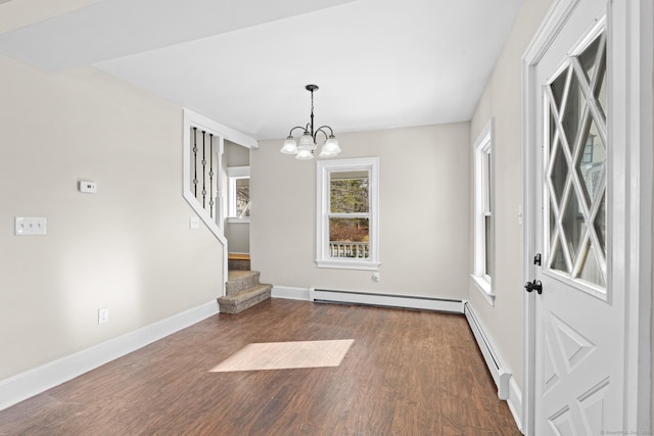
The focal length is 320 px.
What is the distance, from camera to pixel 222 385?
2408mm

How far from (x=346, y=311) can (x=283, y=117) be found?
2701 millimetres

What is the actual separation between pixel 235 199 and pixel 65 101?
12.6 ft

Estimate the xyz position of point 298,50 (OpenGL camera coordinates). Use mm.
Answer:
(-216, 1286, -2436)

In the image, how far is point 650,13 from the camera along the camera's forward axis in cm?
83

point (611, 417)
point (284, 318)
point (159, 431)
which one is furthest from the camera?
point (284, 318)

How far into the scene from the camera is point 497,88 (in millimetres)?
2588

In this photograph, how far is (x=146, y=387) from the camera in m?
2.39

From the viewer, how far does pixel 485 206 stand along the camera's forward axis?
366cm

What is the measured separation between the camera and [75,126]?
260 cm

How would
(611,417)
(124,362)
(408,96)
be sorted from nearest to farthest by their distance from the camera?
(611,417) → (124,362) → (408,96)

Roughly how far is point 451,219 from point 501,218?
1.85 m

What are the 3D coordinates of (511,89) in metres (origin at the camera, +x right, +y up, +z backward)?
(1.25, 0.87, -2.15)

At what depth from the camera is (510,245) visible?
2176mm

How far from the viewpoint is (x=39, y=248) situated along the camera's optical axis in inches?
93.0

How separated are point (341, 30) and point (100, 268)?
9.16 feet

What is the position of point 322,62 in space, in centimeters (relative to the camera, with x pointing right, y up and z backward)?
(-4, 128, -262)

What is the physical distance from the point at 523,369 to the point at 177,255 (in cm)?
342

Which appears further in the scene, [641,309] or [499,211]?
[499,211]

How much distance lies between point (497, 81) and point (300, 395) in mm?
2875

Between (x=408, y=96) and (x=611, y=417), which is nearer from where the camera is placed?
(x=611, y=417)

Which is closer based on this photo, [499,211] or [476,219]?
[499,211]

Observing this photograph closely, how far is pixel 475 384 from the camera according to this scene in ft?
7.93
